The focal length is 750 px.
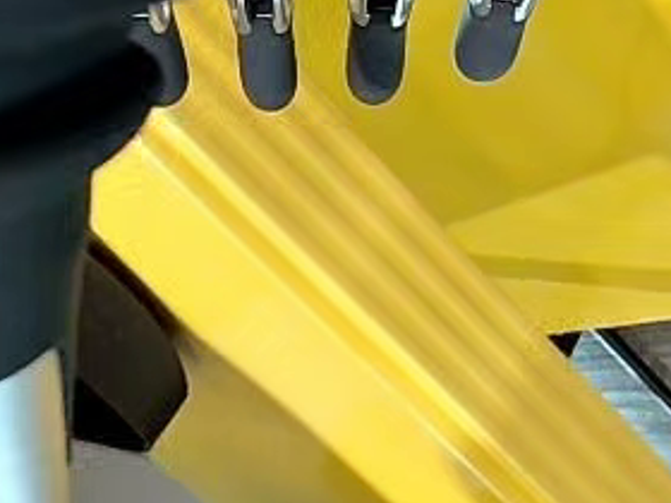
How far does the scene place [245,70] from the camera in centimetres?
16.8

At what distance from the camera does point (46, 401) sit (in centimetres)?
7.6

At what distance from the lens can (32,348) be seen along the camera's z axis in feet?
0.230

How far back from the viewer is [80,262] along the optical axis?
0.073 metres

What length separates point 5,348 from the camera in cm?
6.8

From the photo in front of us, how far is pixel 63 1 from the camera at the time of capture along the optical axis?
5.1cm

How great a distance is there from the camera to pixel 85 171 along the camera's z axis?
62mm

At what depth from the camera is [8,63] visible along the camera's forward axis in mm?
52

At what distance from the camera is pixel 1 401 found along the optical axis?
7.1 cm
